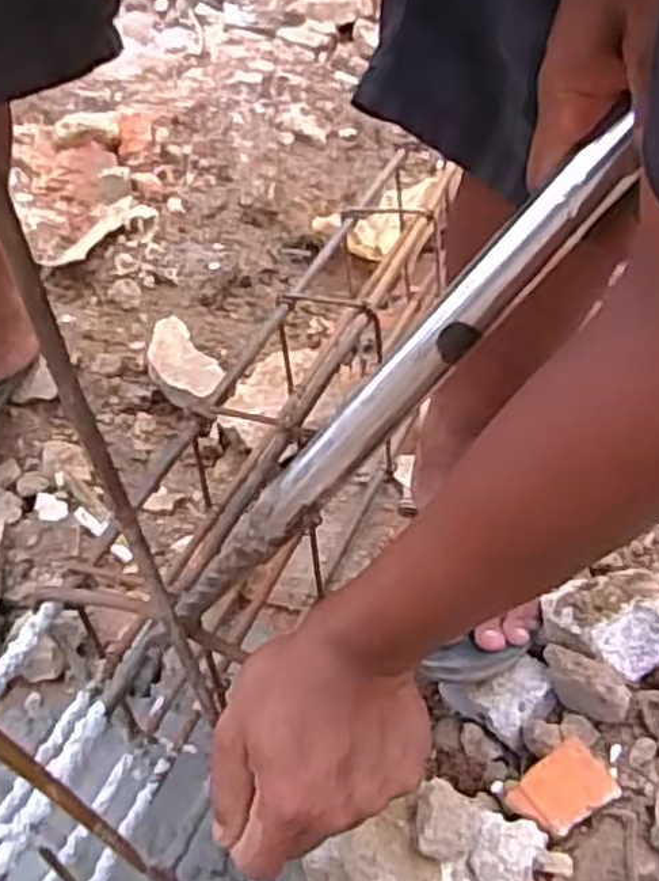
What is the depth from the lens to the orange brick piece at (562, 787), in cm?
55.0
